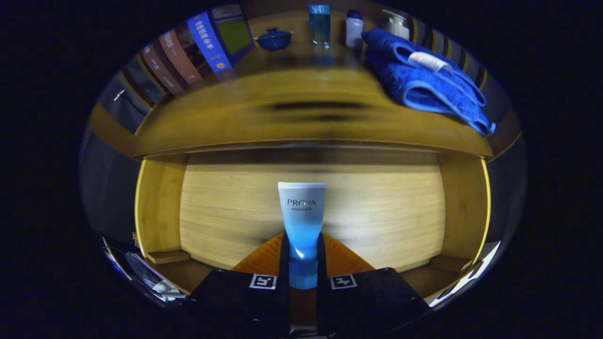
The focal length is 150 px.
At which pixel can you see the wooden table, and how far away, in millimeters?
(235, 118), 118 millimeters

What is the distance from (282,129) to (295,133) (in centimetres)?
1.1

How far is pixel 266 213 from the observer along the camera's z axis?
0.667 feet

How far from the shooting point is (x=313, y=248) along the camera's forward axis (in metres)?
0.119

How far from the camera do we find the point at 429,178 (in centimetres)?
19.3

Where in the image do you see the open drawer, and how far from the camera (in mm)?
(226, 212), 208 mm

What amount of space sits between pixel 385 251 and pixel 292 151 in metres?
0.214

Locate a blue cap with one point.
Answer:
[354,14]

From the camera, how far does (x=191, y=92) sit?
15.2cm

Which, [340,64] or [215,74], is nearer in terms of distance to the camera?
[340,64]

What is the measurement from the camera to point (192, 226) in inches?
7.99

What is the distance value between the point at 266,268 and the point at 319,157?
174 millimetres

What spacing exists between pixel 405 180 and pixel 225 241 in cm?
29.3

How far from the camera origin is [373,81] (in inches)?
4.95

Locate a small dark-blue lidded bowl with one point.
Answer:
(273, 39)

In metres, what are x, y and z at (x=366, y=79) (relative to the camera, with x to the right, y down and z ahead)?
(0.067, -0.122, 0.127)

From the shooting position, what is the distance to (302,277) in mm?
107

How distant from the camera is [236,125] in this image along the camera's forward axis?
0.376 feet

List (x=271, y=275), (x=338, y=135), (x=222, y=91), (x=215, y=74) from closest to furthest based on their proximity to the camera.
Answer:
1. (x=271, y=275)
2. (x=338, y=135)
3. (x=222, y=91)
4. (x=215, y=74)

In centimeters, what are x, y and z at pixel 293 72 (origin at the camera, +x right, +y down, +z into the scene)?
(-1.3, -13.7, 13.9)

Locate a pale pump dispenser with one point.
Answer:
(398, 24)

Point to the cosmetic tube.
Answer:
[302, 221]

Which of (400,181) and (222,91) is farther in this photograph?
(400,181)
